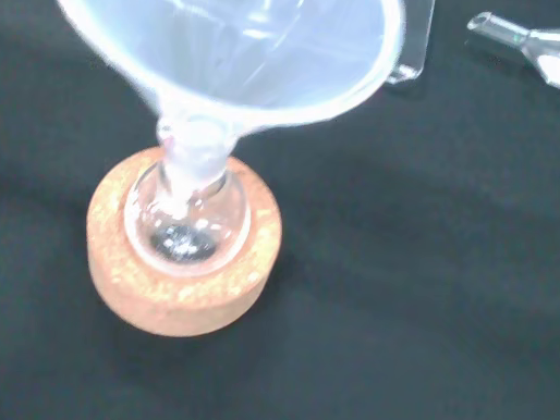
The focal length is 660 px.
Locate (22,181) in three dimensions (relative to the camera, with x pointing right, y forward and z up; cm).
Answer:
(-11.4, 30.1, 1.3)

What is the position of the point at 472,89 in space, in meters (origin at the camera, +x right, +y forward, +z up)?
(0.115, 0.397, 0.072)

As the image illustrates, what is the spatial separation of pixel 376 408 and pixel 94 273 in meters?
0.130

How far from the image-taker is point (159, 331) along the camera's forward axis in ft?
0.893

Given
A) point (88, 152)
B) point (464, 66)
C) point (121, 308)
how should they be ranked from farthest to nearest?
point (464, 66) → point (88, 152) → point (121, 308)

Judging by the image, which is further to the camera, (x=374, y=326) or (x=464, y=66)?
(x=464, y=66)

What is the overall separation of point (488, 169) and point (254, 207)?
153mm

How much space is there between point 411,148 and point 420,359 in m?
0.121

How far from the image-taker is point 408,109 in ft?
1.238

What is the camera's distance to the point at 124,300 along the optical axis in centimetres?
26.1

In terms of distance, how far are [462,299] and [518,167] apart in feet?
0.321

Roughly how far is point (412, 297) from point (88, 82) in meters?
0.191

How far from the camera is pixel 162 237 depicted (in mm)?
260

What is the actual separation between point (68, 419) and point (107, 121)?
0.471 feet

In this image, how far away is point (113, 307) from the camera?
27.2 centimetres

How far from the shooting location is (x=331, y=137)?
35.4 cm

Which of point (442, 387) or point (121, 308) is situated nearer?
point (121, 308)

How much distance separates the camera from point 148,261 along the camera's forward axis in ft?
0.851

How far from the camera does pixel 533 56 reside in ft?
1.364

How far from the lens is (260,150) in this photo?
339 millimetres

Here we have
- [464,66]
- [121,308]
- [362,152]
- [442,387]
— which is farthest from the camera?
[464,66]

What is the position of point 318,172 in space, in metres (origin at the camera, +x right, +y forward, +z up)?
(0.020, 0.340, 0.019)

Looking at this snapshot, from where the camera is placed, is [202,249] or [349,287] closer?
[202,249]
